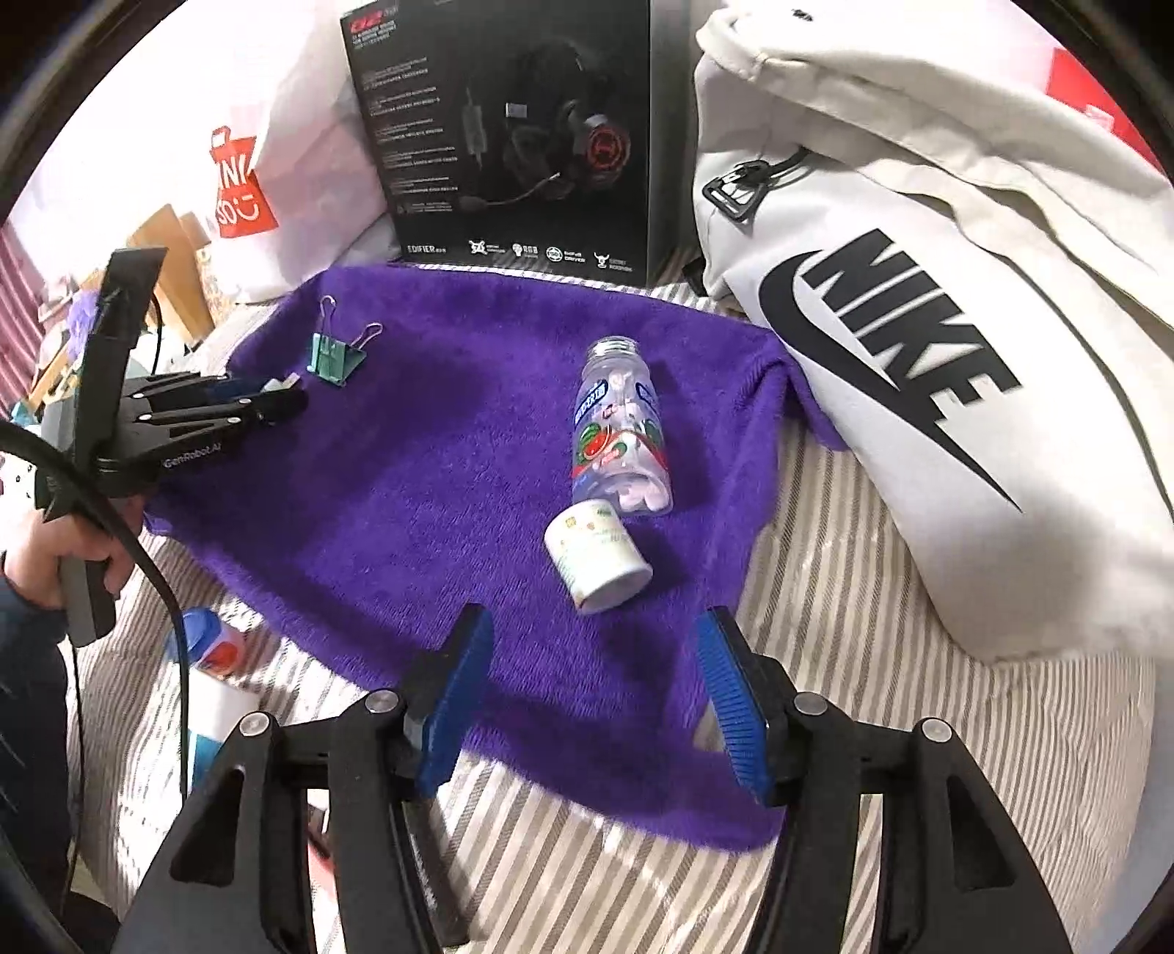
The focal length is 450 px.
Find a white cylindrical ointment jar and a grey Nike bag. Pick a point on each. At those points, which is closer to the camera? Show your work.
White cylindrical ointment jar: at (599, 555), depth ≈ 14.9 cm
Grey Nike bag: at (954, 330), depth ≈ 10.8 cm
Depths: 10.8 < 14.9
Closer: grey Nike bag
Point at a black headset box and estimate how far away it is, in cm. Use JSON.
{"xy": [514, 139], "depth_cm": 20.5}
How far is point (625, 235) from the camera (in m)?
0.25
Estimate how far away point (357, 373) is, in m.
0.24
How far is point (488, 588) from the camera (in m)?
0.17
